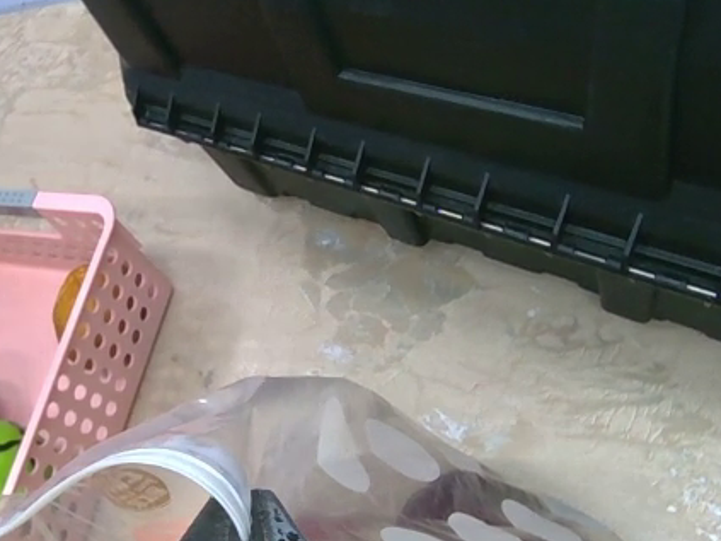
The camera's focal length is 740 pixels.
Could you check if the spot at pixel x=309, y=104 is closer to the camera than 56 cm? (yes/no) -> yes
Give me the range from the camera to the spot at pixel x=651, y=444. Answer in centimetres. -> 34.6 cm
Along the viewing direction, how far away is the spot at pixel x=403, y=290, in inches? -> 16.3 in
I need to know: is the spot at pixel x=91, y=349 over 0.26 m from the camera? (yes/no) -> yes
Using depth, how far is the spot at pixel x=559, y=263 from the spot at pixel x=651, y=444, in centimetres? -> 9.1 cm
